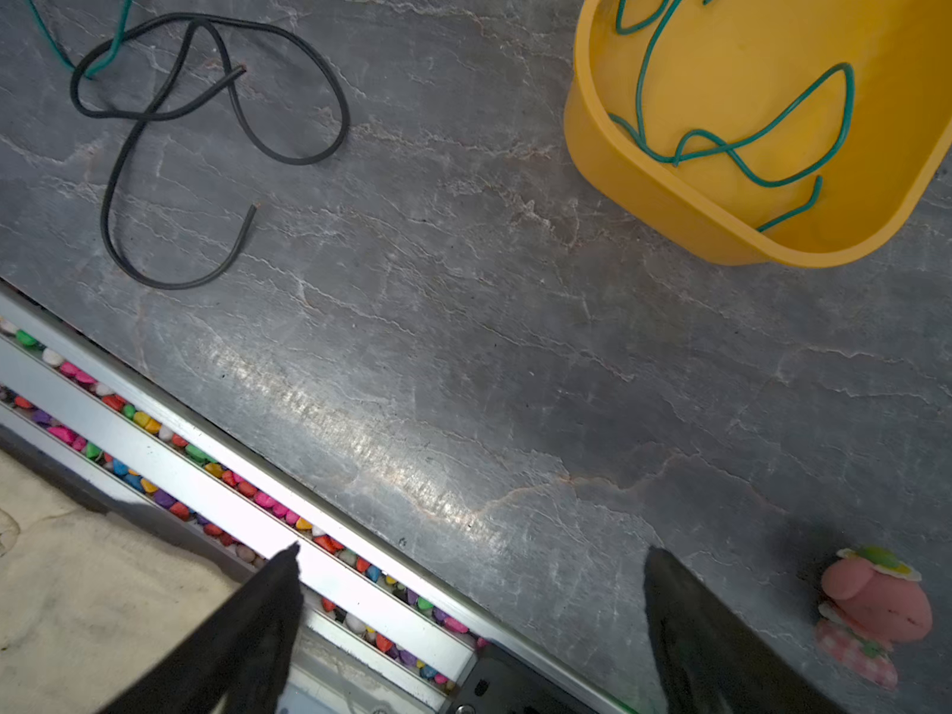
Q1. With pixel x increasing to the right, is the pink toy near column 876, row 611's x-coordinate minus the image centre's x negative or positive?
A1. positive

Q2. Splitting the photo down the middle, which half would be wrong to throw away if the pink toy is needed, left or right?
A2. right

